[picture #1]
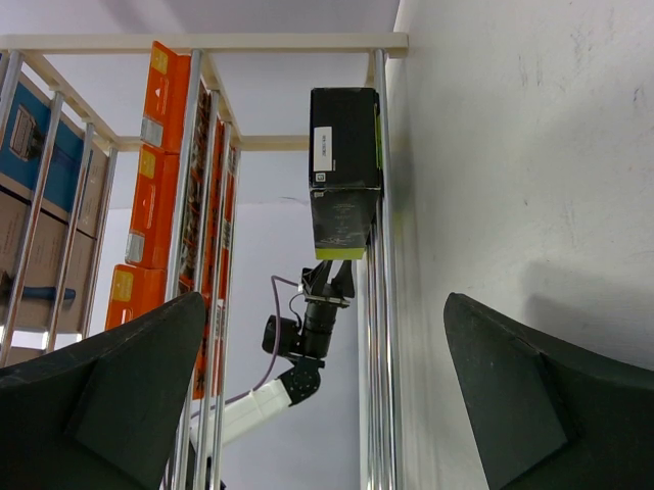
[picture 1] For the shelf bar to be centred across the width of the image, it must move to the right.
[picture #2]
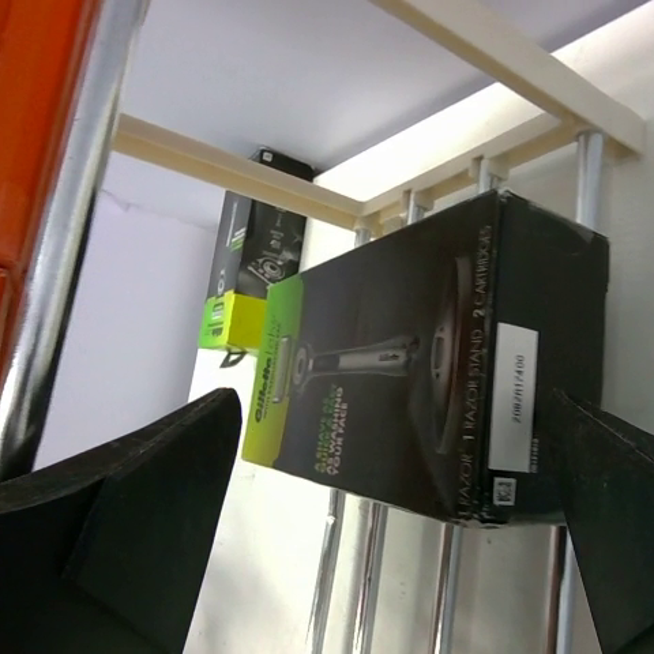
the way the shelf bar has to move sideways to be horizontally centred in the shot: right.
